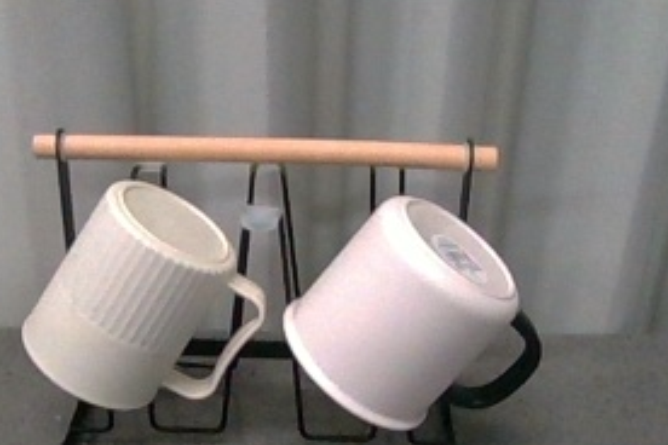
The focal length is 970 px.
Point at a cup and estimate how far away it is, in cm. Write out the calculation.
Location: (148, 264)
Opposite edges: (92, 402), (208, 218)
Apparent span = √((208 − 92)² + (402 − 218)²) = 218 px
Actual span ≈ 11.4 cm
Depth = focal length × actual span / apparent span = 970 × 11.4 / 218 = 50.7 cm
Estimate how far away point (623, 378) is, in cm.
64.9
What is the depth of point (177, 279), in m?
0.47
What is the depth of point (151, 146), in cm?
52.3
